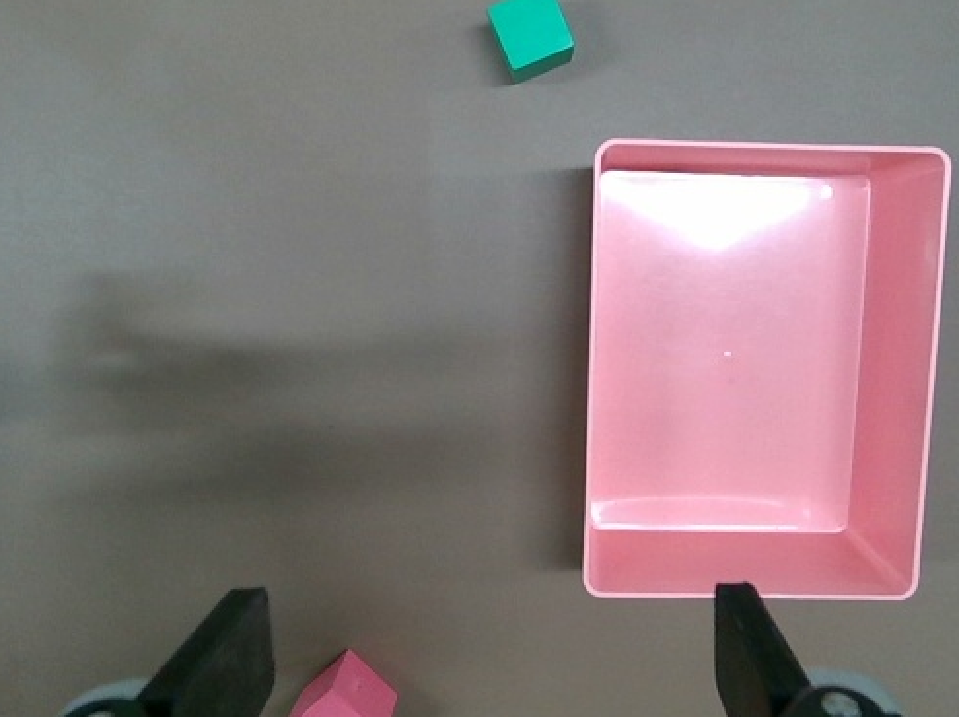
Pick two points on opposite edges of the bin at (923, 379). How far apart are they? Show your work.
Actual size ≈ 25.8 cm
Edges: (589, 368), (935, 376)
Apparent size = √((935 - 589)² + (376 - 368)²) = 346 px
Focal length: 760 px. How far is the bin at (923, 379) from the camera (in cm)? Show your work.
Distance = focal length × actual size / apparent size = 760 × 25.8 / 346 = 56.7 cm
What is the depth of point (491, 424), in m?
0.628
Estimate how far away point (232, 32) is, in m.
0.591
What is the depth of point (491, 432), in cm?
62.8
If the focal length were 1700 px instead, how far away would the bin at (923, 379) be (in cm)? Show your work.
Distance = focal length × actual size / apparent size = 1700 × 25.8 / 346 = 126.8 cm
